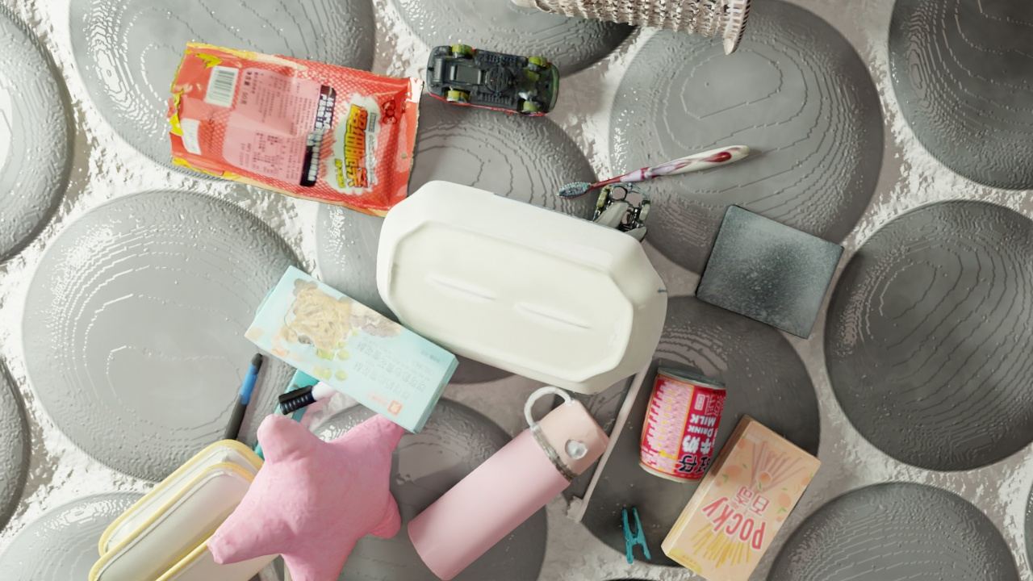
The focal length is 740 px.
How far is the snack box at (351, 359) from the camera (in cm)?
65.5
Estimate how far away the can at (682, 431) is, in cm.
69.0
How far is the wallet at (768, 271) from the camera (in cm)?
70.9
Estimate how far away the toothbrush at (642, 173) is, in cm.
69.4
